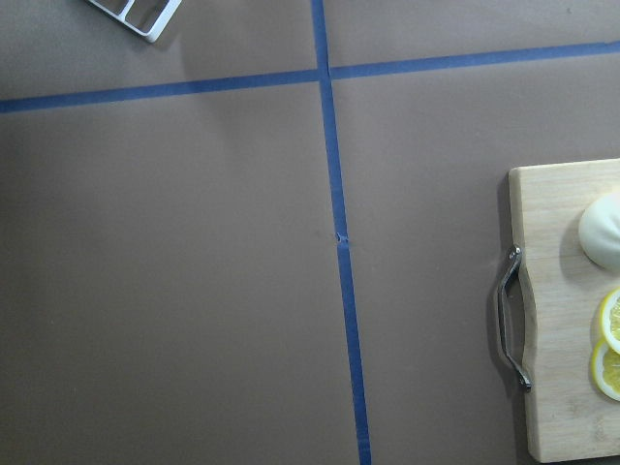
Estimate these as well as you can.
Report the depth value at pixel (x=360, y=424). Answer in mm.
369 millimeters, roughly.
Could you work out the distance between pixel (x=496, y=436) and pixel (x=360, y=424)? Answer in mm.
roughly 114 millimeters
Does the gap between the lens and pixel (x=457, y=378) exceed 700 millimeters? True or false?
False
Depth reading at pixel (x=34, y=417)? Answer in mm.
360 millimeters.
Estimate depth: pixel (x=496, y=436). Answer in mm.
The depth is 373 millimeters.
